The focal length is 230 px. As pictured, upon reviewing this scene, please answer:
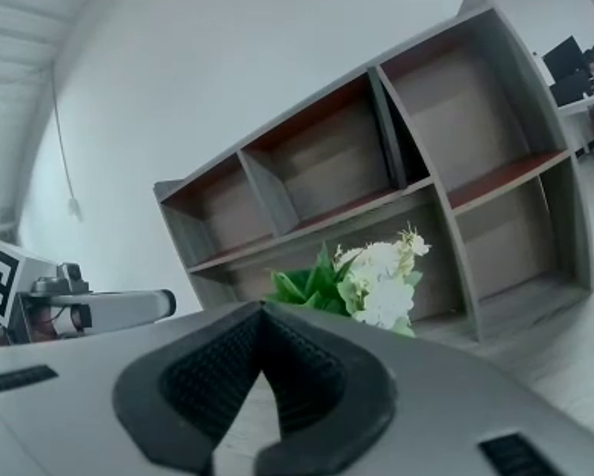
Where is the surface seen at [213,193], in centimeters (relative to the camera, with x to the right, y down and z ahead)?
(-25.1, -12.9, 65.6)

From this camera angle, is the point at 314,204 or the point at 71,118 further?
the point at 71,118

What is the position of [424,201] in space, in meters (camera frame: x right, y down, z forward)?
(0.277, -0.071, 0.470)

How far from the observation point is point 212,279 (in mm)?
670

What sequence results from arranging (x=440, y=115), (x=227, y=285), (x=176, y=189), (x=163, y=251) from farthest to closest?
(x=163, y=251), (x=227, y=285), (x=176, y=189), (x=440, y=115)

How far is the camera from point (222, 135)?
1.981 ft

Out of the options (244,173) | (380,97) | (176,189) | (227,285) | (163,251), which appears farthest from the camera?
(163,251)

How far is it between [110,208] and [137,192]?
265 millimetres

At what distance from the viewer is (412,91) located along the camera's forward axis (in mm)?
408

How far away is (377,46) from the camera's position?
404 mm

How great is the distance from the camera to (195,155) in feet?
2.15

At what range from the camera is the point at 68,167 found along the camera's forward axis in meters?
1.00

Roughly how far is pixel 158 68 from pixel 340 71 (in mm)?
679

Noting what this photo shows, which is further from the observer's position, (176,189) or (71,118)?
(71,118)

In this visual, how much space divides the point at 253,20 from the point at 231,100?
0.25 m

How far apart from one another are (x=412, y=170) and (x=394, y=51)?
0.23 m

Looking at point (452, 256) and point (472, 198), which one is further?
point (452, 256)

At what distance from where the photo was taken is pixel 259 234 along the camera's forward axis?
0.64 meters

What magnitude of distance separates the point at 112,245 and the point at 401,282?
127.0 cm

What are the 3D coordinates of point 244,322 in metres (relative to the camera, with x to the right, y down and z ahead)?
(-0.024, 0.040, 0.106)

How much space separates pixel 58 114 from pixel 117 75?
856mm

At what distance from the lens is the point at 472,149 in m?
0.41

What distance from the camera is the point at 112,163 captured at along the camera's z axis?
0.82m
